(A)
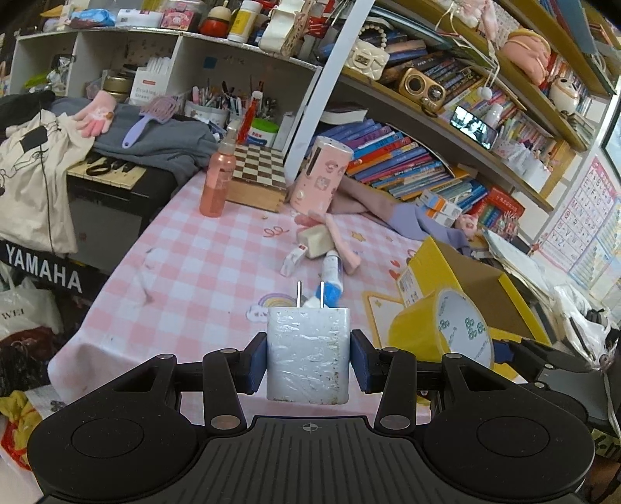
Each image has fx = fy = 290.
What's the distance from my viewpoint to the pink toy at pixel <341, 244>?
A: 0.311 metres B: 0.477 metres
B
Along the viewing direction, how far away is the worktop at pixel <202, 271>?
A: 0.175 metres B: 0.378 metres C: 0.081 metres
B
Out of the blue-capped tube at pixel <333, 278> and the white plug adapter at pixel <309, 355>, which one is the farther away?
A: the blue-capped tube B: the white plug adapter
A
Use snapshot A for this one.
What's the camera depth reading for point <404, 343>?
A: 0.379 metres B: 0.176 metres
B
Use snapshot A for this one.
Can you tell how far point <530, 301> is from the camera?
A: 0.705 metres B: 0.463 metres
A
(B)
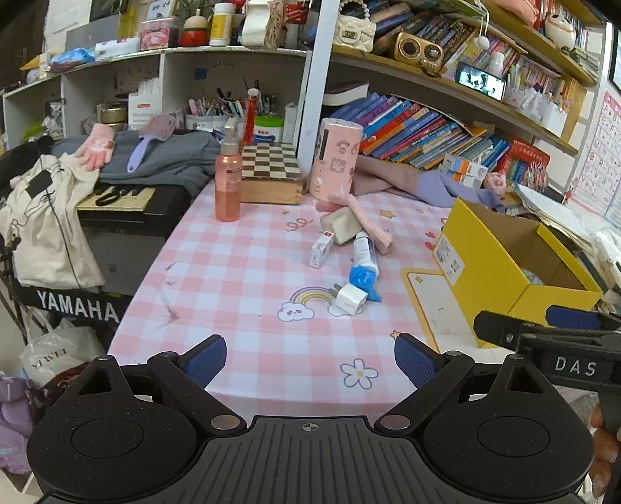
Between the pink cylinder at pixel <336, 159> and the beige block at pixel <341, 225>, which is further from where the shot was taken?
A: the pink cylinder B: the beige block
A
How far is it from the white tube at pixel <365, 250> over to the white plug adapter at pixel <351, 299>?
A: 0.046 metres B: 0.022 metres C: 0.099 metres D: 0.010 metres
C
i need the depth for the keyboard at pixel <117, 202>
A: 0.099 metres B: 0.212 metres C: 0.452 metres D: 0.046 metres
C
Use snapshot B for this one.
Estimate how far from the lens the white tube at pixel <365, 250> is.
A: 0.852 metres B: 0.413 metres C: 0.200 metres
B
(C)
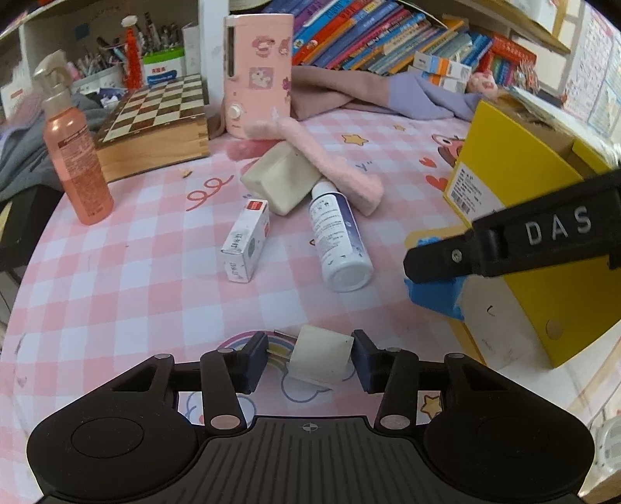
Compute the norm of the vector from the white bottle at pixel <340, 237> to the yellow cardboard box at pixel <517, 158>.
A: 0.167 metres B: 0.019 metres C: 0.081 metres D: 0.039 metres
A
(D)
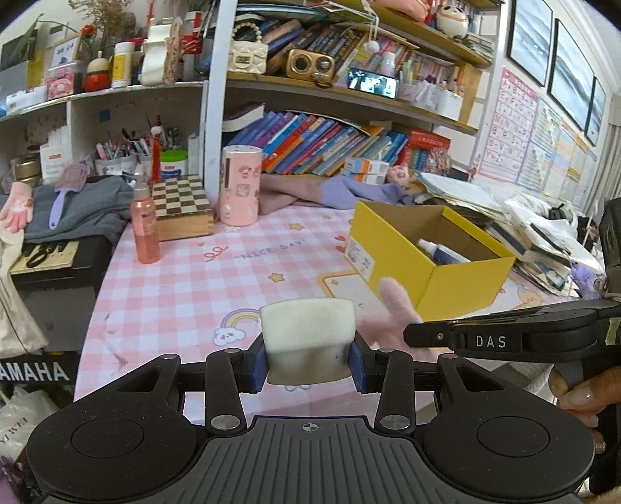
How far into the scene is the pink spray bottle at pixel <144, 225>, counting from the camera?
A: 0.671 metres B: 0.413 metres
B
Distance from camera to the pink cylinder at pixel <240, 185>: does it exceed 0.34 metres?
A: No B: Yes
B
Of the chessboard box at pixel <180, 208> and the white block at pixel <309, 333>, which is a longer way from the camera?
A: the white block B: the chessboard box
B
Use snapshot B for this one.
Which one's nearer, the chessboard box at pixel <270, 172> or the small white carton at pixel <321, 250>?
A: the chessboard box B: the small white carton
B
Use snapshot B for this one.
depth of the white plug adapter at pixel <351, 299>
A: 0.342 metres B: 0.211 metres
A
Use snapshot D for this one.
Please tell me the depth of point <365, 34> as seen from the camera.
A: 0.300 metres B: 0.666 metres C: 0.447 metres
B
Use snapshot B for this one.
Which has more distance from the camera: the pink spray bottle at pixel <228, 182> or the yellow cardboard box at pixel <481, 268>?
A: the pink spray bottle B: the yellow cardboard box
A
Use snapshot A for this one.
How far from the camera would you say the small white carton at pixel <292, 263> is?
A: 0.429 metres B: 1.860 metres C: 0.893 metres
A
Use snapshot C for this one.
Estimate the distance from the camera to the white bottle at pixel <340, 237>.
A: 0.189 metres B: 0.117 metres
A
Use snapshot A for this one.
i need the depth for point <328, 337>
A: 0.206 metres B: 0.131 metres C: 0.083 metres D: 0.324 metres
B
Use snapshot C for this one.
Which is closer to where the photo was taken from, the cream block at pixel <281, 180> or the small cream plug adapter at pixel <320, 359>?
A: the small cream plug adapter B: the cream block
A
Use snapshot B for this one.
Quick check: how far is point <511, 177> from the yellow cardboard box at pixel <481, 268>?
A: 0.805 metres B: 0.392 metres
A
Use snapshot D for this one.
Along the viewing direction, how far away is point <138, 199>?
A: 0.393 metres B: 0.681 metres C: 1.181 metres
A
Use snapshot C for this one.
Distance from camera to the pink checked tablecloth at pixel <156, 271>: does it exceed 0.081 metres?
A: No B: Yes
B
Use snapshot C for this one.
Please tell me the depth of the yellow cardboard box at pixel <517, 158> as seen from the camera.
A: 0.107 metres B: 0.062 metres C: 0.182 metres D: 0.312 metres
C
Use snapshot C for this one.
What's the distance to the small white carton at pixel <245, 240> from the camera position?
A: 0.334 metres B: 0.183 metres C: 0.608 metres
B
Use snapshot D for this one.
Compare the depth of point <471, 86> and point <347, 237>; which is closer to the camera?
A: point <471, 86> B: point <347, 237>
B
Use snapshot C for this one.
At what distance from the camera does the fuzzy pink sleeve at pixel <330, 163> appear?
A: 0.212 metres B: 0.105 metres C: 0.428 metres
A
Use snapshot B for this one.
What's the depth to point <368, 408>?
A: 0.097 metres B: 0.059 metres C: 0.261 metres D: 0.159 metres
C
